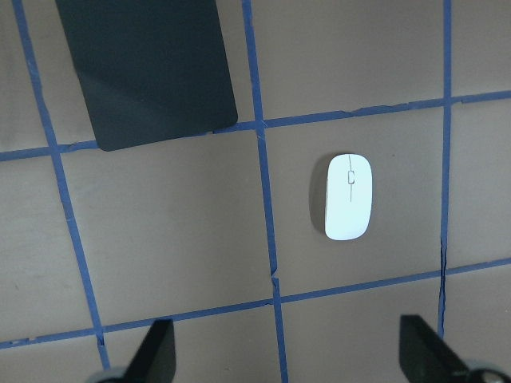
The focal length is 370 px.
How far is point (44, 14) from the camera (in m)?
0.388
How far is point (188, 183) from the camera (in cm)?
45.3
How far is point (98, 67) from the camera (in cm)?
40.6
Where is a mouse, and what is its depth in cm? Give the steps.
Pixel: (348, 207)
Edge pixels: (347, 239), (350, 154)
Apparent size = sqrt((350 - 347)**2 + (239 - 154)**2) = 85 px
Real size ~ 11.1 cm
Depth = focal length * real size / apparent size = 370 * 11.1 / 85 = 48.3 cm
